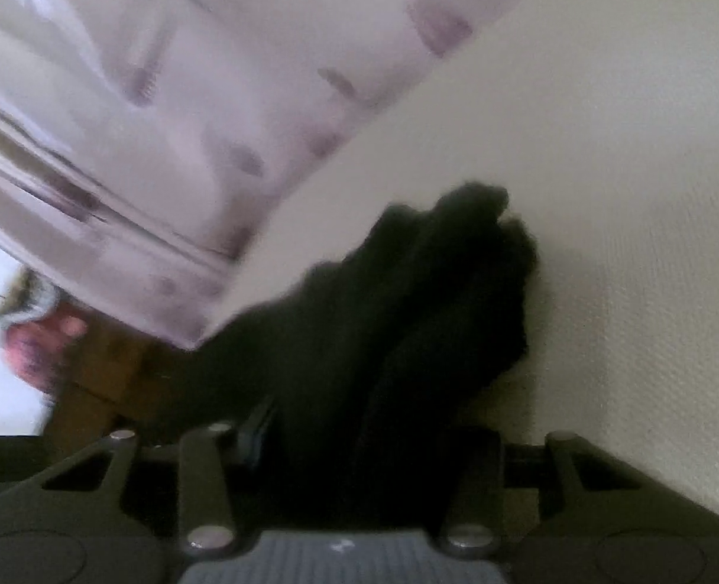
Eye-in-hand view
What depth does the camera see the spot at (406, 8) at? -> 16.9 inches
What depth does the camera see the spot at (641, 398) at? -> 4.9 inches
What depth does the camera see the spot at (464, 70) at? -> 15.9 inches
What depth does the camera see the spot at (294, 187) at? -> 28.9 inches
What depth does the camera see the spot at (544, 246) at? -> 7.9 inches
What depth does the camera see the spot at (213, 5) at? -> 16.2 inches
